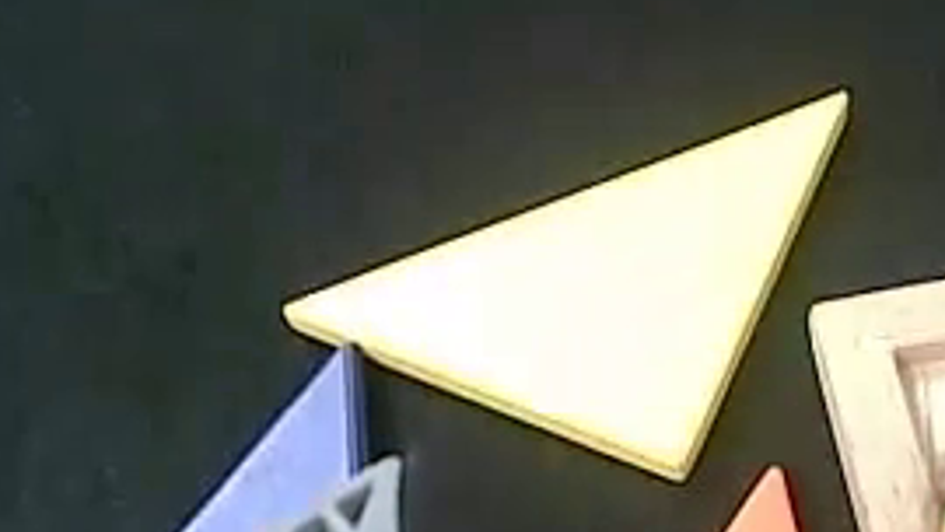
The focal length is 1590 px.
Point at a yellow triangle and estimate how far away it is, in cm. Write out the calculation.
Position in the image: (589, 316)
Edges: (563, 201), (670, 478)
Size in pixels = √((670 − 563)² + (478 − 201)²) = 297 px
Physical size ≈ 4.7 cm
Distance from the camera = focal length × physical size ÷ size in pixels = 1590 × 4.7 ÷ 297 = 25.2 cm
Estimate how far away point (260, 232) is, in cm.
26.0
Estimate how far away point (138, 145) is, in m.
0.271
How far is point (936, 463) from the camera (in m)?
0.222
